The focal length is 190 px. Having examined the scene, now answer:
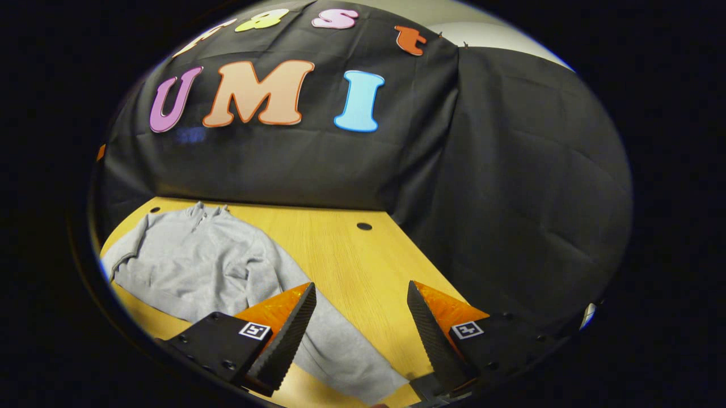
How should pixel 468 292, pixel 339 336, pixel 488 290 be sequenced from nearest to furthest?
pixel 339 336 → pixel 488 290 → pixel 468 292

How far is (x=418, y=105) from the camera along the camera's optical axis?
2.195 feet

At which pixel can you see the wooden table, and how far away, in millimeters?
(351, 255), 493 millimeters

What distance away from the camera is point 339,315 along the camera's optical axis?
0.264m

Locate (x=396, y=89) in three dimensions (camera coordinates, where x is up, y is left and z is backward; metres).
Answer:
(0.593, -0.142, -0.620)

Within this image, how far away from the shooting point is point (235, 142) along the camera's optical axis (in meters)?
0.510

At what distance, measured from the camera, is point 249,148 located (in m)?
0.546

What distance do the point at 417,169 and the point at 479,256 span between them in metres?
0.527

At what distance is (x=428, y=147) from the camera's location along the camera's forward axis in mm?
754

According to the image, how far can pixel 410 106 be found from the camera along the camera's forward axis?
66.6 cm

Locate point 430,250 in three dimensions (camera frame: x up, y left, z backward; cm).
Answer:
(-24.6, -34.8, -87.4)

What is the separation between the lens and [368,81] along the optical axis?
1.891 feet

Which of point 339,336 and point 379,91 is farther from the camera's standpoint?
point 379,91

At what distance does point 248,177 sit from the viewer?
1.953ft

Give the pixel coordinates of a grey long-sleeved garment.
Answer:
(199, 255)

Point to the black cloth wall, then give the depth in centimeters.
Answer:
[510, 170], 50.3 centimeters

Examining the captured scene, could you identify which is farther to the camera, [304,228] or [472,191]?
[472,191]

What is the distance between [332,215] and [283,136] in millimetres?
396

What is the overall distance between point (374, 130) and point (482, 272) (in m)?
0.815

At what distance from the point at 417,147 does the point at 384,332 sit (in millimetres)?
792
